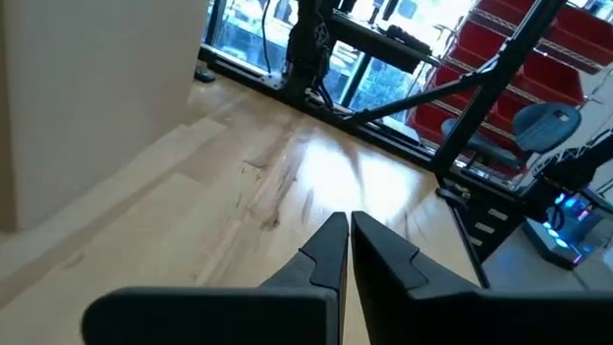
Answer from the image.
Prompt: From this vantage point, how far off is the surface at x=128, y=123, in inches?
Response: 12.7 in

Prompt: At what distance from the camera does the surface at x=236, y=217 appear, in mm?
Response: 355 mm

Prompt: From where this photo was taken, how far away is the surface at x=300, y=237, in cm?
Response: 36.9 cm

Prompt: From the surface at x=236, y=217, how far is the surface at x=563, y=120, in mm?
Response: 1934 mm

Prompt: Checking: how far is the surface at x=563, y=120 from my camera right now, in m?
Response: 1.625 m

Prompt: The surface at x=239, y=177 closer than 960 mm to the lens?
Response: Yes

